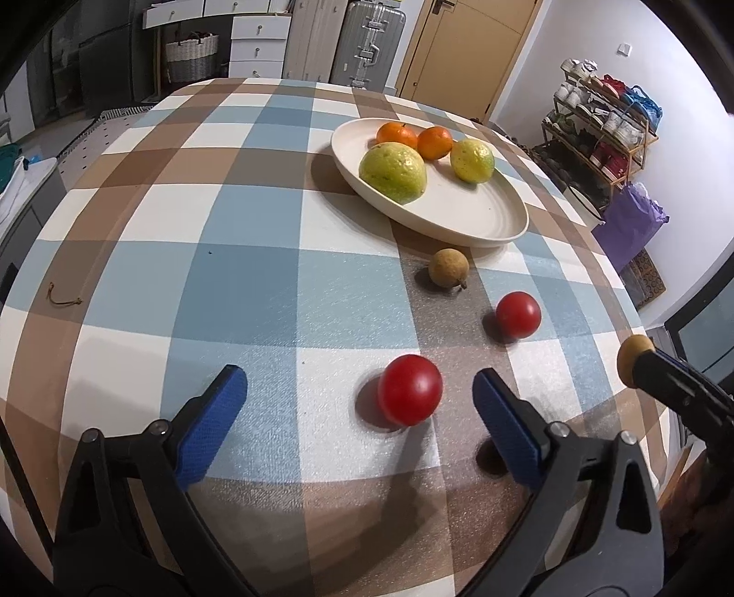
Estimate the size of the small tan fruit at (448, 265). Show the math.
Actual size ≈ 2.4 cm
Edges: (448, 248), (448, 288)
Size in pixels = 288 - 248 = 40 px
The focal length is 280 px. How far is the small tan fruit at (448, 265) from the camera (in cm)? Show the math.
Distance from the camera = focal length * actual size / size in pixels = 280 * 2.4 / 40 = 16.8 cm
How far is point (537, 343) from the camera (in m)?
0.17
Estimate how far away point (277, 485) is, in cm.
9.2
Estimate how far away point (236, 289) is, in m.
0.14
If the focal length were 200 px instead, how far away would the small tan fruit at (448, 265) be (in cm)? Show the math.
Distance from the camera = focal length * actual size / size in pixels = 200 * 2.4 / 40 = 12.0 cm
